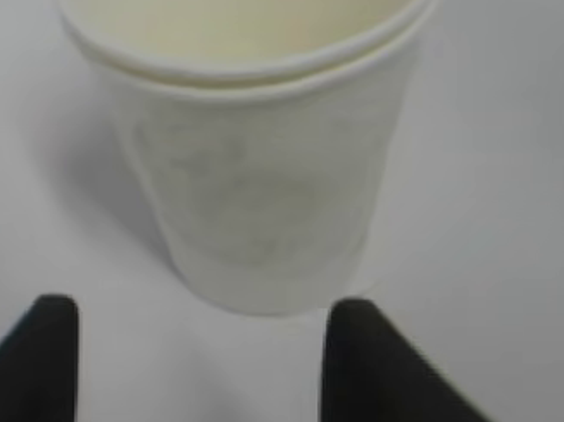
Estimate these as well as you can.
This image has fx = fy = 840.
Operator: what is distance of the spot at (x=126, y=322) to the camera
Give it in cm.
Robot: Around 17.3 cm.
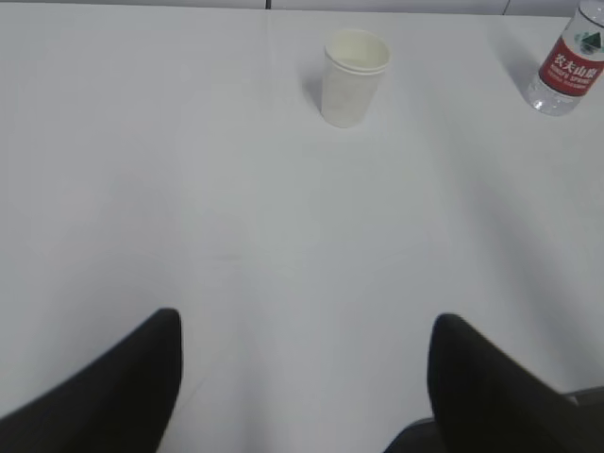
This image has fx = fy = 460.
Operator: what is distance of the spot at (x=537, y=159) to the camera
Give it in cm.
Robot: Around 51.0 cm.
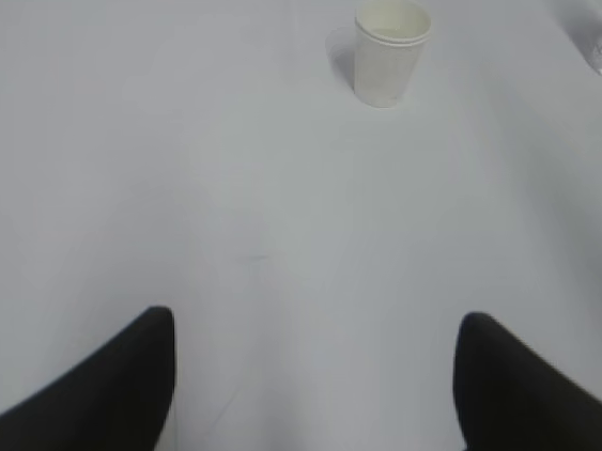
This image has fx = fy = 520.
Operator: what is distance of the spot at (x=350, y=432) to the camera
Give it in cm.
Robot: Around 31.5 cm.
